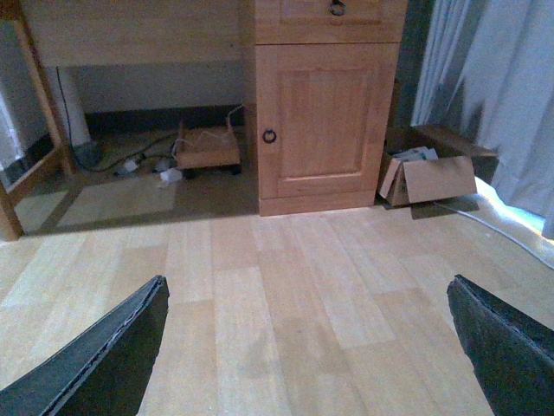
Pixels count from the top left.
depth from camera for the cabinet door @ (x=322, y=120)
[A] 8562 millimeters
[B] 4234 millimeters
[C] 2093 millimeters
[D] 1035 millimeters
[D] 1035 millimeters
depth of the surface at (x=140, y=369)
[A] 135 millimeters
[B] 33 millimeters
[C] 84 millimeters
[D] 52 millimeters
[C] 84 millimeters
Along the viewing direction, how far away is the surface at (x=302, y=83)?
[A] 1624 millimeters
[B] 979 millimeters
[B] 979 millimeters
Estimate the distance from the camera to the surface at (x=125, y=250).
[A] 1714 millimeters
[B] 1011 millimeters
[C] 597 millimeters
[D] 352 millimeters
[B] 1011 millimeters
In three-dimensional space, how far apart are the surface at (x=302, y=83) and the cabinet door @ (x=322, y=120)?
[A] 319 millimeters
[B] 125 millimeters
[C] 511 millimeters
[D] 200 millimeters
[B] 125 millimeters
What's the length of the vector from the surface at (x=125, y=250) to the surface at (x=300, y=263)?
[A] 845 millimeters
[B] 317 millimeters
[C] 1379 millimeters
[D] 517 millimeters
[D] 517 millimeters
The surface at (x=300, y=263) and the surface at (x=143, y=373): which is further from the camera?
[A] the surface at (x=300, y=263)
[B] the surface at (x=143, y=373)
[A] the surface at (x=300, y=263)
